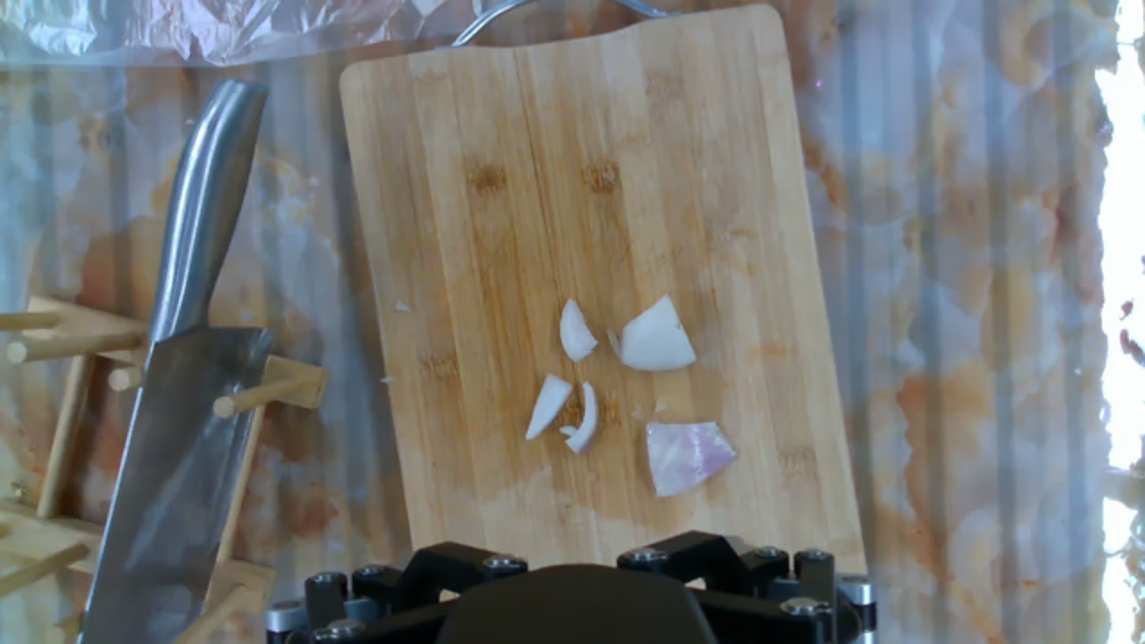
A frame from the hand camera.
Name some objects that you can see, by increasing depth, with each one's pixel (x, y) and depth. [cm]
1. metal cleaver knife: [179, 467], 38.3 cm
2. white onion piece: [655, 340], 40.7 cm
3. white onion piece: [578, 442], 42.5 cm
4. white onion piece: [578, 342], 42.5 cm
5. white onion piece: [682, 457], 42.7 cm
6. white onion piece: [553, 394], 42.8 cm
7. wooden cutting board: [517, 206], 42.9 cm
8. wooden rack: [52, 542], 43.0 cm

